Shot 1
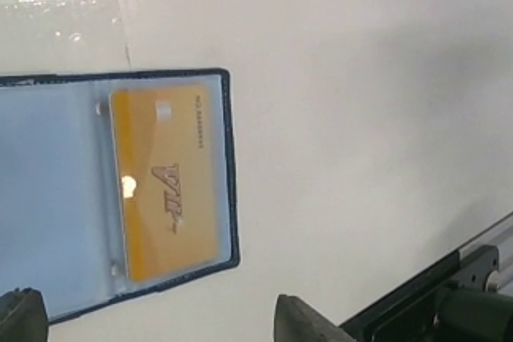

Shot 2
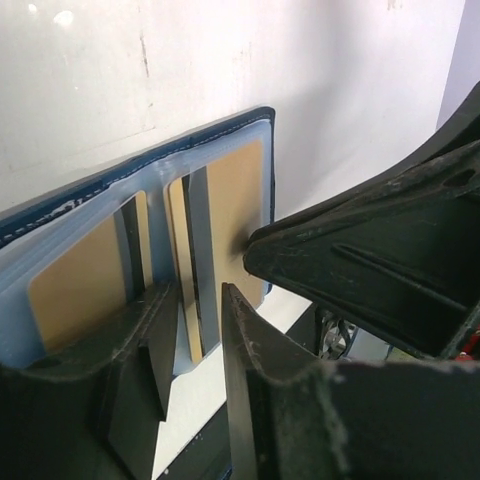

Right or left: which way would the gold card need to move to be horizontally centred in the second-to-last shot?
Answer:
Right.
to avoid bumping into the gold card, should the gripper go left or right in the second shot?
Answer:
Right.
